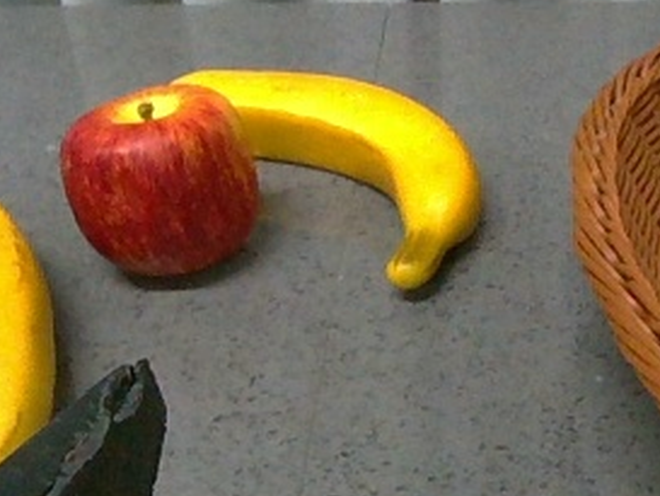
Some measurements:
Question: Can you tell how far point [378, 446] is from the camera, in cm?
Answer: 31.0 cm

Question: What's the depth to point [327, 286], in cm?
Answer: 38.1 cm

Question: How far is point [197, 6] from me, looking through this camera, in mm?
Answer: 649 mm

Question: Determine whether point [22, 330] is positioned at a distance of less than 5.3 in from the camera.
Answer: No

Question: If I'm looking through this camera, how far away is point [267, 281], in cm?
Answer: 38.5 cm

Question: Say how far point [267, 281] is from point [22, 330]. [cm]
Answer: 9.9 cm

